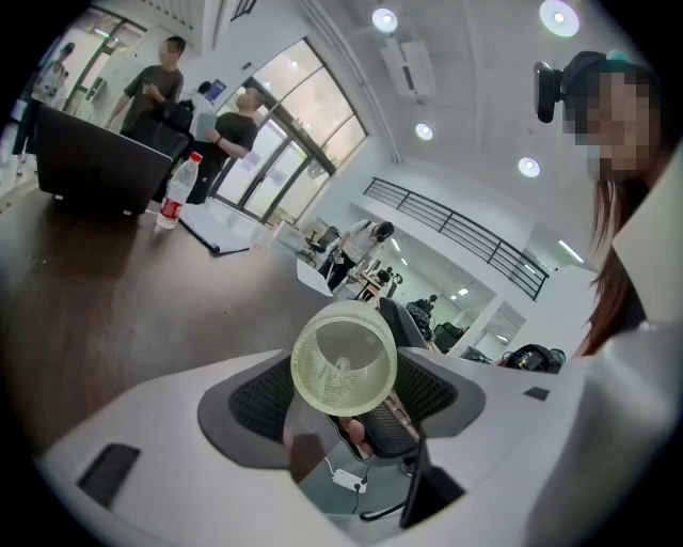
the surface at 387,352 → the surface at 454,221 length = 4.70 m.
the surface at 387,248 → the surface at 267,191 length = 4.12 m.
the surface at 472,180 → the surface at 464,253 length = 2.23 m.
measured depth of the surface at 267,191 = 3.53 m.
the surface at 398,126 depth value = 3.68 m.
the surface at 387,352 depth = 0.09 m.
